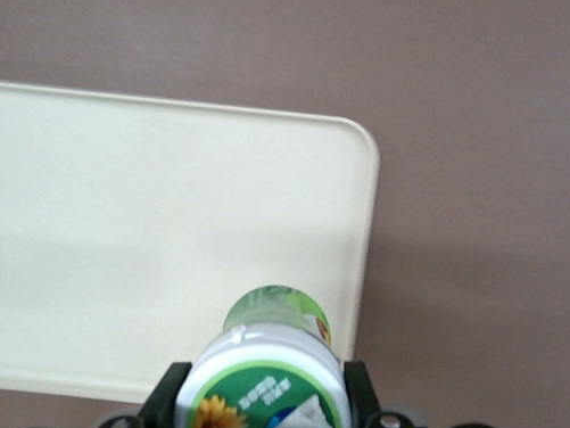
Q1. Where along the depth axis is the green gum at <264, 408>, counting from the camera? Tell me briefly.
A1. Approximately 0.120 meters.

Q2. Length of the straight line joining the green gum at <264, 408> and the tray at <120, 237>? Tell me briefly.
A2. About 0.296 meters apart.

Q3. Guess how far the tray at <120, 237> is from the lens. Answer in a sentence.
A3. It's about 0.380 meters away.

